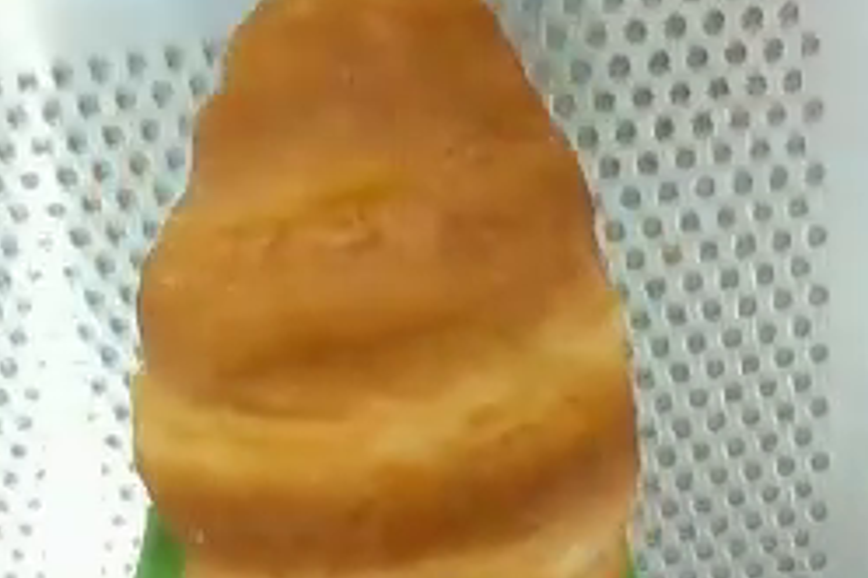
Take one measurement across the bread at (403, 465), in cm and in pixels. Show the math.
Physical size ≈ 4.7 cm
Opposite edges: (138, 465), (635, 465)
Size in pixels = 635 - 138 = 497 px
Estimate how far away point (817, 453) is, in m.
0.283
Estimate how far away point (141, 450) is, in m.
0.117
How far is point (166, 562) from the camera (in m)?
0.125
